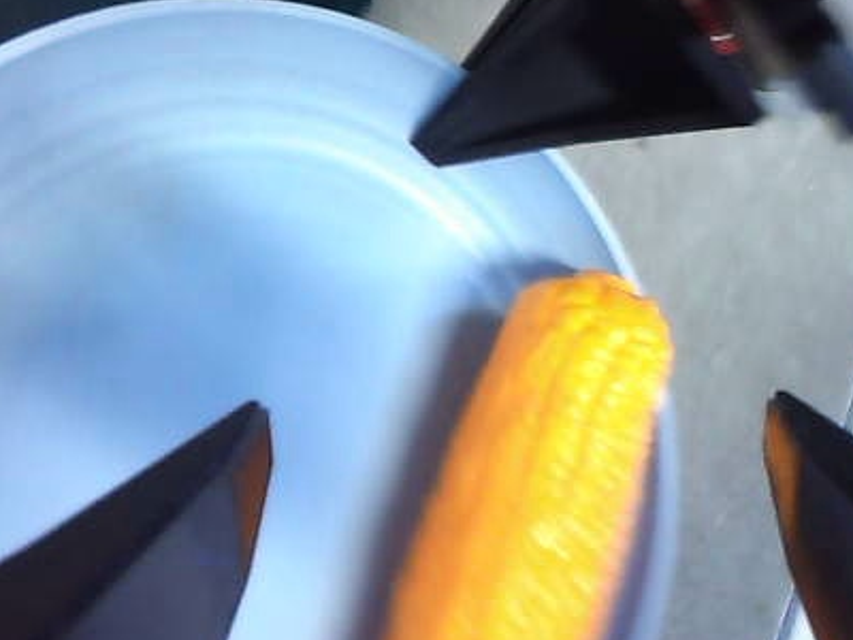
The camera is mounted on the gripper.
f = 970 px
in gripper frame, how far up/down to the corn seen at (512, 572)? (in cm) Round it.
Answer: Down: 8 cm
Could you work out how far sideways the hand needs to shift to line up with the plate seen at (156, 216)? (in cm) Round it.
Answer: Left: 9 cm
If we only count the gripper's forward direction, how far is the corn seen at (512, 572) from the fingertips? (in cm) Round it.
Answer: Roughly 7 cm
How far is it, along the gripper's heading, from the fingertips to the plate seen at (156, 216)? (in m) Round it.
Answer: Roughly 0.11 m
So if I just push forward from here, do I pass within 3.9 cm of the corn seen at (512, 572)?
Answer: No
